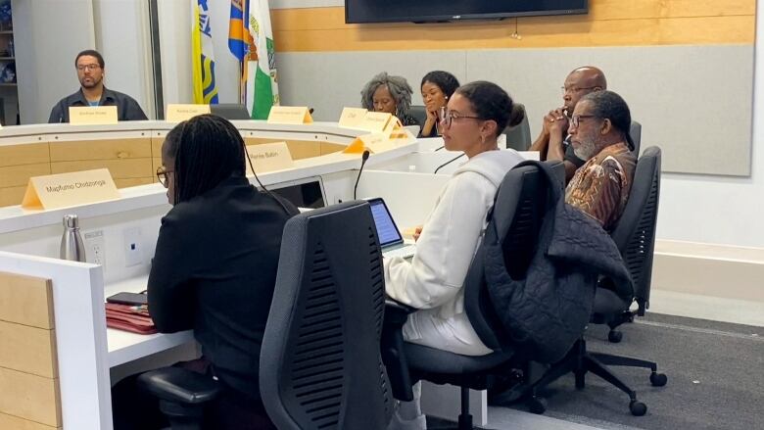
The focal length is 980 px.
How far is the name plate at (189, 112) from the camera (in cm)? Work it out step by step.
Edge pixels: (165, 113), (210, 113)
True span ≈ 24.5 cm
Apparent span = 210 - 165 = 45 px
Distance = focal length × true span / apparent span = 980 × 24.5 / 45 = 533.6 cm
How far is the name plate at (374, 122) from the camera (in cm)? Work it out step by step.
Edge pixels: (361, 120), (390, 123)
True span ≈ 13.5 cm
Apparent span = √((390 - 361)² + (123 - 120)²) = 29 px
Distance = focal length × true span / apparent span = 980 × 13.5 / 29 = 456.2 cm
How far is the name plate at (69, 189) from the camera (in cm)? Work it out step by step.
Edge pixels: (22, 200), (118, 189)
True span ≈ 25.0 cm
Apparent span = √((118 - 22)² + (200 - 189)²) = 97 px
Distance = focal length × true span / apparent span = 980 × 25.0 / 97 = 252.6 cm
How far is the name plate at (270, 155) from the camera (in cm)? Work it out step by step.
Edge pixels: (247, 165), (293, 160)
True span ≈ 15.1 cm
Apparent span = √((293 - 247)² + (165 - 160)²) = 46 px
Distance = focal length × true span / apparent span = 980 × 15.1 / 46 = 321.7 cm
